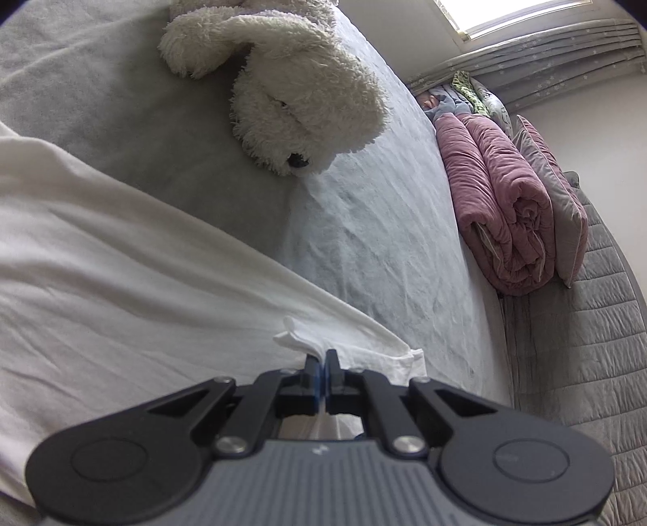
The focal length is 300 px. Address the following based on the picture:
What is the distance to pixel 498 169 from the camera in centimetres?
75.5

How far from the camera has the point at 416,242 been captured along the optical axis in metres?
0.455

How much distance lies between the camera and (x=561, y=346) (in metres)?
0.795

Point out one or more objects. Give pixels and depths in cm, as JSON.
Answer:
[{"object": "white garment", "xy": [121, 263], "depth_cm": 12.0}, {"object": "white plush dog", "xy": [291, 93], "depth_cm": 18.2}, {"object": "grey bed sheet", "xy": [384, 227], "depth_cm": 37.4}]

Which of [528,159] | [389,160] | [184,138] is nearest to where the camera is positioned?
[184,138]

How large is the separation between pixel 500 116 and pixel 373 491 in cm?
181.2

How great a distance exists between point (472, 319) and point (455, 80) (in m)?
1.756

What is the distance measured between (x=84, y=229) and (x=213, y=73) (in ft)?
0.613

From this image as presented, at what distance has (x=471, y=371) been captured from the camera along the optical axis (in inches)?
20.21

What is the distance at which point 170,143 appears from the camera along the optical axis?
0.163m

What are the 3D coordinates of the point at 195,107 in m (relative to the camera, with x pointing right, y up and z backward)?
(-0.093, 0.134, -0.185)

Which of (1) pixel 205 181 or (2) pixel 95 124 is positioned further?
(1) pixel 205 181

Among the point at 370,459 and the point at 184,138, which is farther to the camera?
the point at 184,138

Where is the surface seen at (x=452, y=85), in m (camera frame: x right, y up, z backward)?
(0.869, 1.308, -1.521)

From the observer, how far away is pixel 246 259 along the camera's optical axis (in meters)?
0.180

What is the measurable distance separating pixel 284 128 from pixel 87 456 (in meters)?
0.225

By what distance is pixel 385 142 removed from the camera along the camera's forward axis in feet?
1.658

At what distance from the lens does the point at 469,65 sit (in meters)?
1.455
